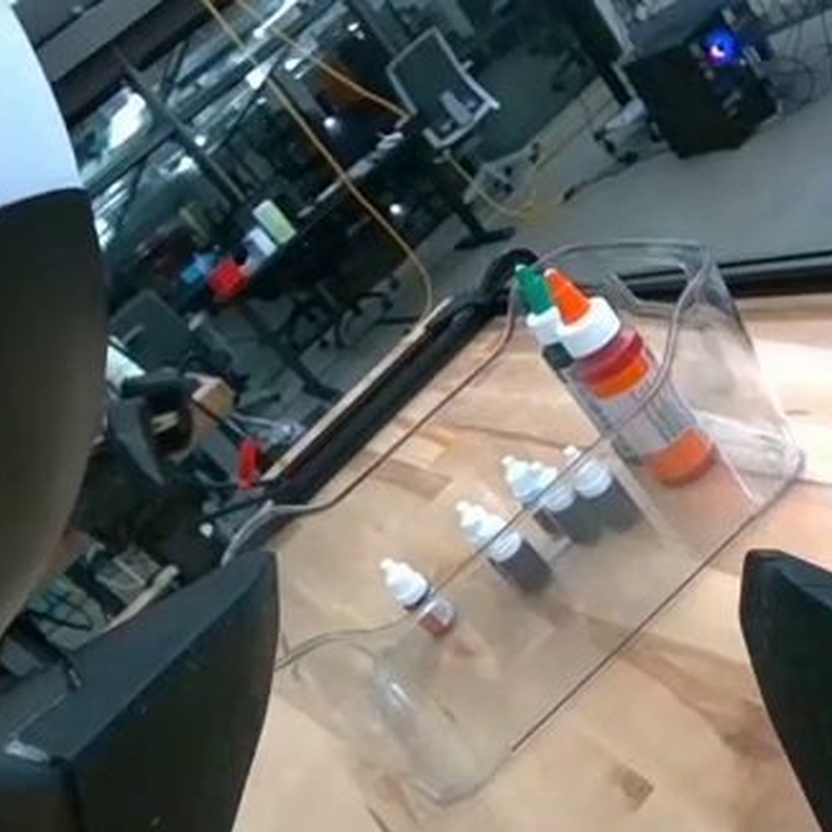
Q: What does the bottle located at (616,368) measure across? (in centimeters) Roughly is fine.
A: 3 centimeters
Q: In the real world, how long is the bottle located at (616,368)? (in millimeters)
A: 114 millimeters
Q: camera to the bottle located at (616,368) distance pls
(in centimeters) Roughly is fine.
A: 38 centimeters
